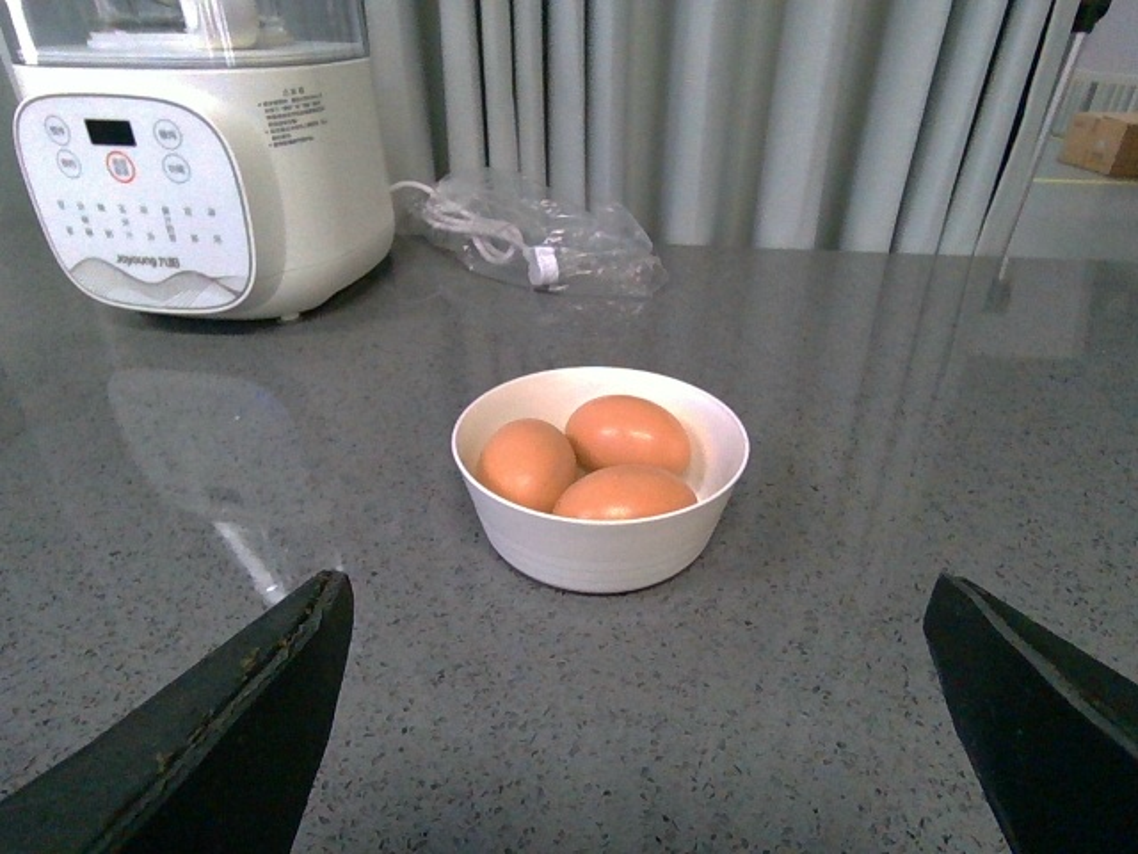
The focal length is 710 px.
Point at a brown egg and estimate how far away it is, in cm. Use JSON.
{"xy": [617, 490], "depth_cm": 25.8}
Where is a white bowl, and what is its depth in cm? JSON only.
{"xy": [582, 555], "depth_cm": 25.0}
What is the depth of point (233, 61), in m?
0.404
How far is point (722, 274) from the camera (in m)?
0.605
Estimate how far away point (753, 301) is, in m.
0.551
